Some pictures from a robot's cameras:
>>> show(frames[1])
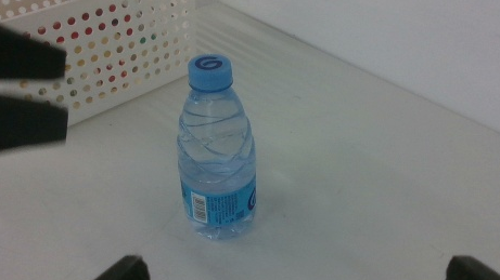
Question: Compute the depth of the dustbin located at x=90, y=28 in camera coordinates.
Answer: approximately 0.513 m

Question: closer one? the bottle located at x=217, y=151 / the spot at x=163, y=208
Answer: the bottle located at x=217, y=151

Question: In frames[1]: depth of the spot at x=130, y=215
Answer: approximately 0.454 m

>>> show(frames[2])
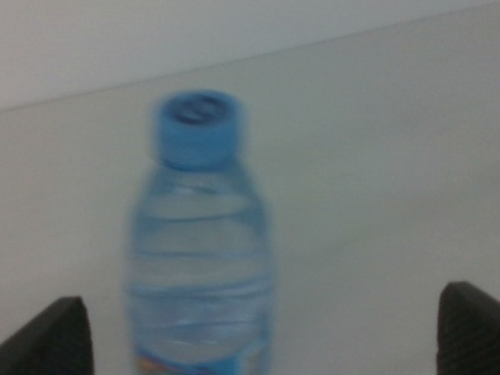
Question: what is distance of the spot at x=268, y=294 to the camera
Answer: approximately 0.335 m

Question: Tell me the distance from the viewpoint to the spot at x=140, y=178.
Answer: approximately 0.430 m

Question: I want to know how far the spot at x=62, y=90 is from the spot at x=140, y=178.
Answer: approximately 0.160 m

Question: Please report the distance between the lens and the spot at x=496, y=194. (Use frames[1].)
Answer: approximately 0.489 m

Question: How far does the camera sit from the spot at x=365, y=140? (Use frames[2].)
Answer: approximately 0.476 m

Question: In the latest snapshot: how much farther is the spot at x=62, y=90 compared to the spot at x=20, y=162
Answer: approximately 0.090 m

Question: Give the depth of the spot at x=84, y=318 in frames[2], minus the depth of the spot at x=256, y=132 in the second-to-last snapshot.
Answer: -0.456 m

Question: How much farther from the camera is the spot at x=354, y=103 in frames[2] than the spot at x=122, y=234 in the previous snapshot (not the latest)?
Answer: 0.090 m

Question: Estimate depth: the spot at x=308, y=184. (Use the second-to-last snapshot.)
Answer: approximately 0.495 m

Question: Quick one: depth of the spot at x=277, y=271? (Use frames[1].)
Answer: approximately 0.406 m

